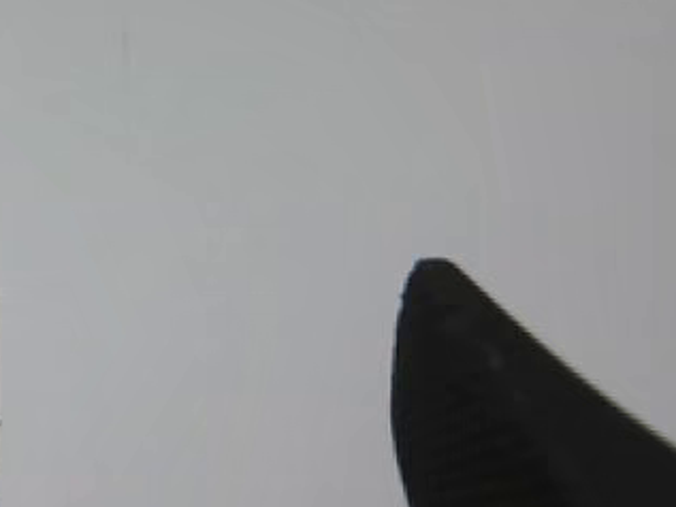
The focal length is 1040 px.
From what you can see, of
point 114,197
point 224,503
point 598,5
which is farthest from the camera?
point 598,5

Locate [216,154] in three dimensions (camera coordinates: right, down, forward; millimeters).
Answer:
(-47, -38, 401)

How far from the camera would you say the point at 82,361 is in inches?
13.74

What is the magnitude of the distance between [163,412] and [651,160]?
0.223 m

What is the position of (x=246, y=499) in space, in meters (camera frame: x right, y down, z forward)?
(-0.029, 0.076, 0.338)

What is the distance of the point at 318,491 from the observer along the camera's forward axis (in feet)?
1.127

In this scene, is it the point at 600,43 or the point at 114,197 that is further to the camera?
the point at 600,43

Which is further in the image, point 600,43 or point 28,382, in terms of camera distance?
point 600,43

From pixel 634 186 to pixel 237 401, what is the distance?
184 mm

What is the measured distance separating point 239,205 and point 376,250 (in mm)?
53

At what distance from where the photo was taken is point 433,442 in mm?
111

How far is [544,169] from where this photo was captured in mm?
426

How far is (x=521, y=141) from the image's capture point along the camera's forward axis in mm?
432

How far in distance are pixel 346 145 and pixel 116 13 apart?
114 millimetres

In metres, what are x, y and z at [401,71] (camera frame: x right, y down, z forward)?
(0.027, -0.076, 0.441)

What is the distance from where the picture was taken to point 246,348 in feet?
1.190

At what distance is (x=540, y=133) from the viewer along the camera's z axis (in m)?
0.436

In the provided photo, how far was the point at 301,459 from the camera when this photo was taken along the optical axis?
1.140ft

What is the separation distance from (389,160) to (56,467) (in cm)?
17.2

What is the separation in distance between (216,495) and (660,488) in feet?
0.881

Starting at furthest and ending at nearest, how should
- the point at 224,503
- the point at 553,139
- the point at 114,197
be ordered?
1. the point at 553,139
2. the point at 114,197
3. the point at 224,503

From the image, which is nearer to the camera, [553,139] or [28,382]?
[28,382]

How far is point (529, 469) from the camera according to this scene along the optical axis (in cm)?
8.6
